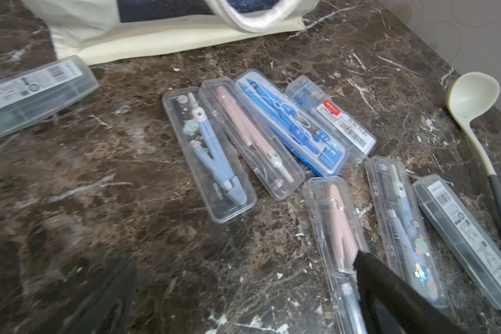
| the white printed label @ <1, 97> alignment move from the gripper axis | Left 0.208 meters / up 0.036 meters |
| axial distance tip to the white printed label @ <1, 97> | 0.120 meters |
